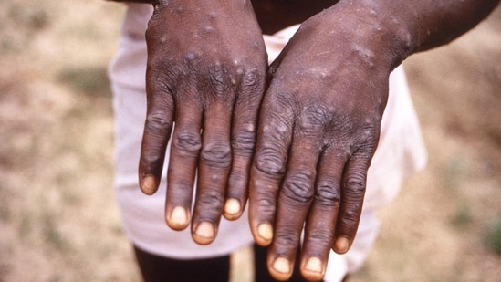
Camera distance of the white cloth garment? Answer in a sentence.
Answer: Looking through the camera, the white cloth garment is about 71.1 cm away.
